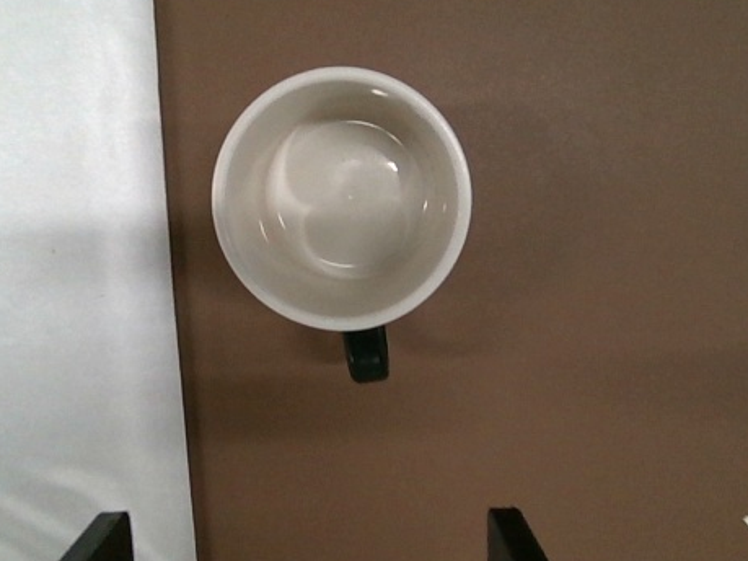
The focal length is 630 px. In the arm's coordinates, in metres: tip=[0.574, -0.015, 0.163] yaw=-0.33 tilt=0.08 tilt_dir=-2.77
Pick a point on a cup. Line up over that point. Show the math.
Cup: at (343, 186)
Going straight down, the gripper lands at: (348, 351)
Gap right in the picture ≈ -0.002 m
Gap up in the picture ≈ 0.085 m
Picture right, in the arm's axes = (cos(yaw), sin(yaw)) = (cos(-0.33), sin(-0.33)) = (0.946, -0.324)
Picture up, in the arm's axes = (-sin(yaw), cos(yaw)) = (0.324, 0.946)
Move = gap right × picture right + gap up × picture up = -0.002 × (0.946, -0.324) + 0.085 × (0.324, 0.946) = (0.026, 0.081) m
Goal = tip + move = (0.574, -0.015) + (0.026, 0.081) = (0.600, 0.066) m
Length of the move = √(0.026² + 0.081²) = 0.085 m
Lined up before moving (within 0.02 m)? 0.085 ≥ 0.02, so no
